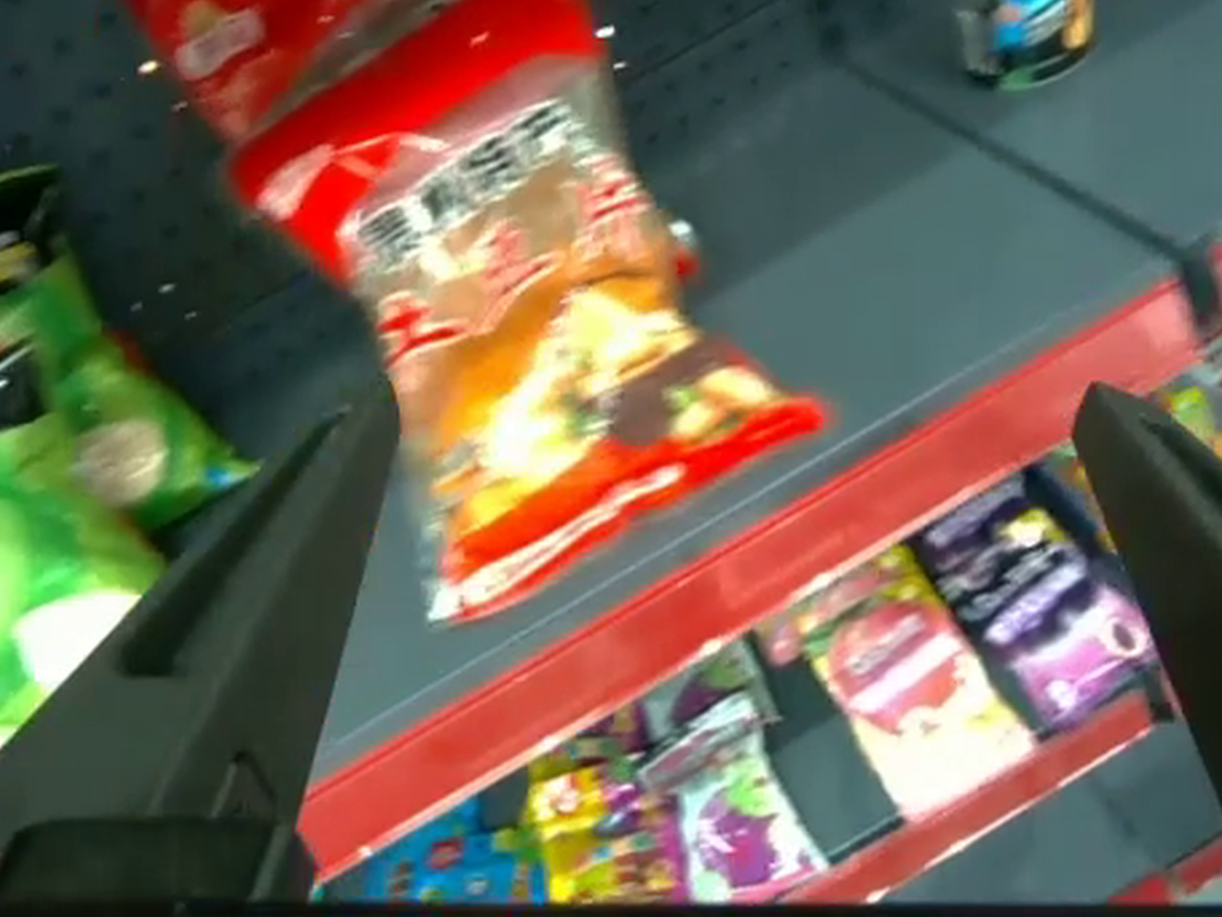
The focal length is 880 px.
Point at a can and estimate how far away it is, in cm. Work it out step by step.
Pixel: (1027, 9)
Edges: (960, 21), (1092, 21)
Size in the image = 1092 - 960 = 132 px
Real size ≈ 6.6 cm
Distance from the camera = focal length × real size / size in the image = 880 × 6.6 / 132 = 44.0 cm
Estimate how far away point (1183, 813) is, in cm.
94.6
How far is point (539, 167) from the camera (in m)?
0.389
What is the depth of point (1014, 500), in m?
0.762
